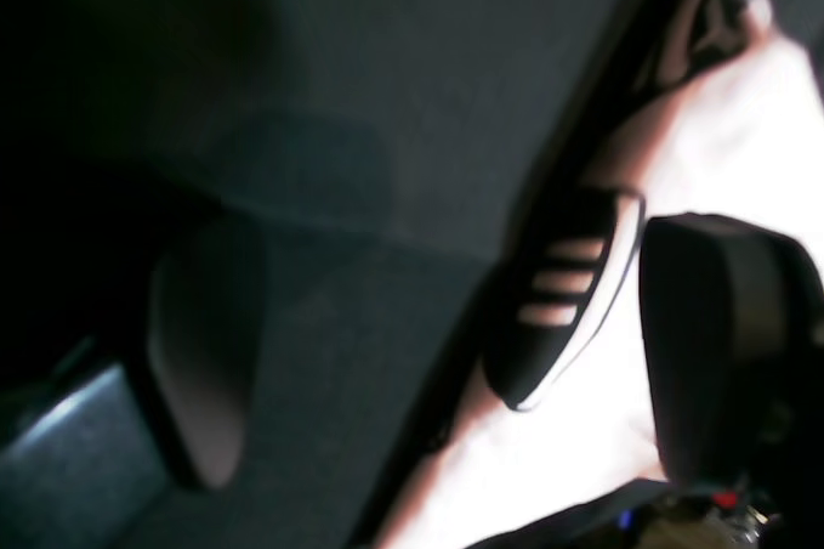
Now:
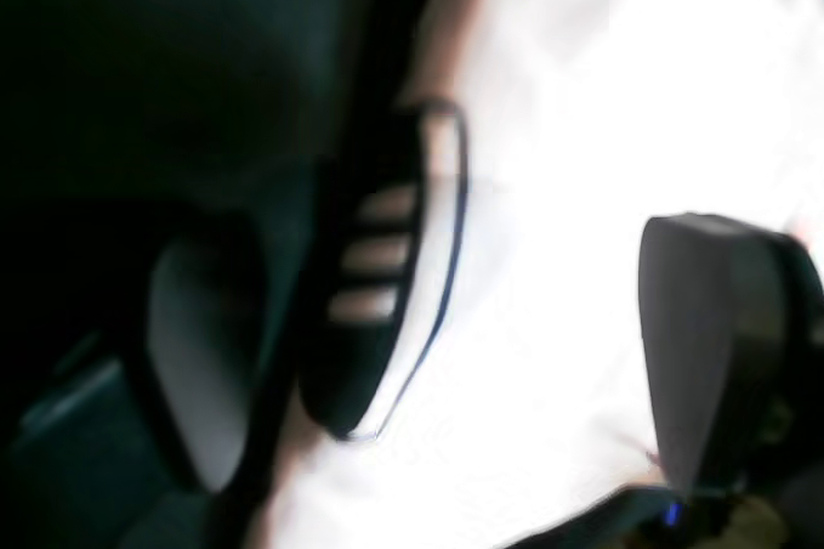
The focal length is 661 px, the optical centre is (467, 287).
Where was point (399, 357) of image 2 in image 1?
[565, 354]
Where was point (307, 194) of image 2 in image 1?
[519, 237]
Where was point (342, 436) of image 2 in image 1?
[513, 407]
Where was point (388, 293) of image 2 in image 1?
[570, 309]
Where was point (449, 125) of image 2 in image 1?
[635, 204]
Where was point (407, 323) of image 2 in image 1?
[578, 331]
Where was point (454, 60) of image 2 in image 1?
[644, 167]
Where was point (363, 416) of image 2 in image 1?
[531, 393]
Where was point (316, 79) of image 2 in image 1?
[547, 164]
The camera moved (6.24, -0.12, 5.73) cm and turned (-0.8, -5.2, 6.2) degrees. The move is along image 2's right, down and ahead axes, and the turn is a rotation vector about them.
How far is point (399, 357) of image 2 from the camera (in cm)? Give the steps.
In image 1: (565, 354)
Lens distortion: small
Corrected for the turn = (565, 354) rotated by (0.8, 5.2, -6.2) degrees = (633, 331)
Shift in x = 633 - 399 = 234 px
Pixels from centre = 633 - 467 = 166 px
Depth = (focal length × move right - pixels from centre × move ahead) / shift = (661 × 6.24 - 166 × 5.73) / 234 = (4124.64 - 951.18) / 234 = 3173.46 / 234 = 13.6 cm
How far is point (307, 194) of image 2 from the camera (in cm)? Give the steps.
In image 1: (519, 237)
Lens distortion: small
Corrected for the turn = (519, 237) rotated by (0.8, 5.2, -6.2) degrees = (574, 218)
Shift in x = 574 - 307 = 267 px
Pixels from centre = 574 - 467 = 107 px
Depth = (focal length × move right - pixels from centre × move ahead) / shift = (661 × 6.24 - 107 × 5.73) / 267 = (4124.64 - 613.11) / 267 = 3511.53 / 267 = 13.2 cm
